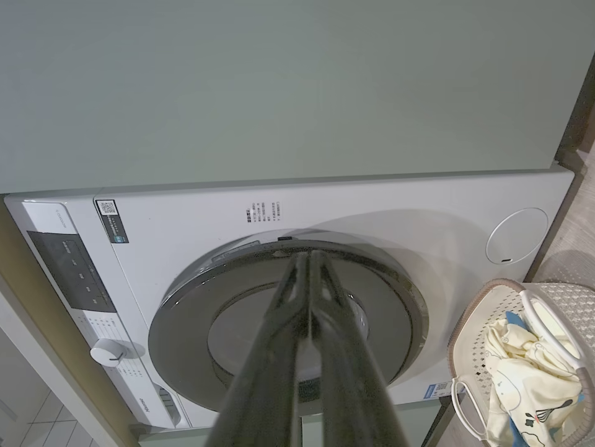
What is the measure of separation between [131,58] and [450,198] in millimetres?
432

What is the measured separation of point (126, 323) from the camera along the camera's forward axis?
1.660 ft

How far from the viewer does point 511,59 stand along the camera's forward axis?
13.50 inches

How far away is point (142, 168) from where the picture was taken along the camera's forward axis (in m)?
0.371

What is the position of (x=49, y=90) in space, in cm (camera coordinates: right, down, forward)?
(-25.9, -13.9, 31.9)

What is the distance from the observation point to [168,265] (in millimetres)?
448

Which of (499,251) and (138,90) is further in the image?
(499,251)

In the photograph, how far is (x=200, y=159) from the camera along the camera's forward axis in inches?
14.63

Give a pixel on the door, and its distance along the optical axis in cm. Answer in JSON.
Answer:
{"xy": [189, 322], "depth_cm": 48.5}

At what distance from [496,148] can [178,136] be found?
1.345 ft

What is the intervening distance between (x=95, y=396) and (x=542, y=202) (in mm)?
850

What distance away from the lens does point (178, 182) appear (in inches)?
15.09

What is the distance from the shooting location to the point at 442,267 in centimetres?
49.8

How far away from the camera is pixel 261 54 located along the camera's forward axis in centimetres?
32.3

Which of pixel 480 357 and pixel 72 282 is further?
pixel 480 357

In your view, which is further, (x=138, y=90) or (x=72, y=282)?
(x=72, y=282)

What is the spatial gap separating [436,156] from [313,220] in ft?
0.612

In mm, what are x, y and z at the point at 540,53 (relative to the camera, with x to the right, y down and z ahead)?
(292, -206, 341)
